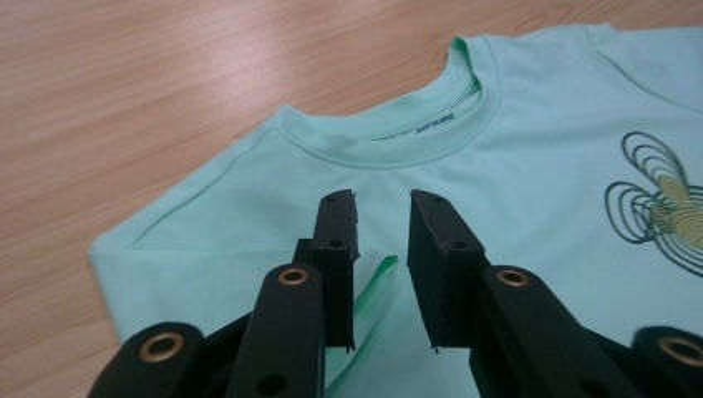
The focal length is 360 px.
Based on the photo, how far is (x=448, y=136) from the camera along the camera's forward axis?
0.17m

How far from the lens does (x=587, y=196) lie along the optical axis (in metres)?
0.17

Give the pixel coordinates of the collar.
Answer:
(390, 136)

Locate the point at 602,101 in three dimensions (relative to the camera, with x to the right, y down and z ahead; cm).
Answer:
(14.2, -5.5, 20.1)

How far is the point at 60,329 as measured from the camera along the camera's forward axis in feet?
0.42

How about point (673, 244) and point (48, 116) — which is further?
point (48, 116)

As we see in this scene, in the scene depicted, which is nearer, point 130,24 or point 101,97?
point 101,97

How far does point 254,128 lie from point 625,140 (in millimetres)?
192

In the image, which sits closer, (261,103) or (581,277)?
(581,277)

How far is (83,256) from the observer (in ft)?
0.47

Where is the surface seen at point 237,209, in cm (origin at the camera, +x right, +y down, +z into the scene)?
(-4.8, 0.4, 15.3)

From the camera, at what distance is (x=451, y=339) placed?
79 millimetres

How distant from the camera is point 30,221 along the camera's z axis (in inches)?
5.92

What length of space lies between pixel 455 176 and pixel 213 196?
0.11m

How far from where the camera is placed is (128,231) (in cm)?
14.5

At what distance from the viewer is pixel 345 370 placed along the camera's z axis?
0.400 ft

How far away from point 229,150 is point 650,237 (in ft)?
0.63

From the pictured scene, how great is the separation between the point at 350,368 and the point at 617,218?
0.439 feet
